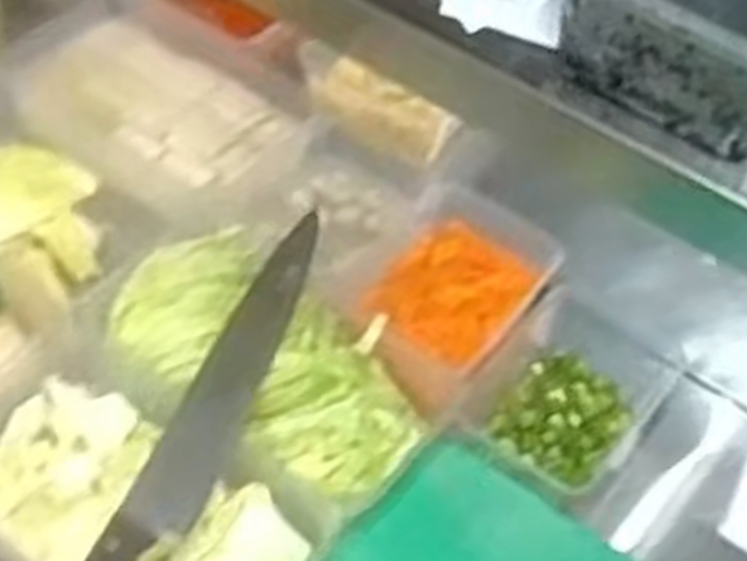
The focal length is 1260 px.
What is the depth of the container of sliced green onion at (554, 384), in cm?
94.9
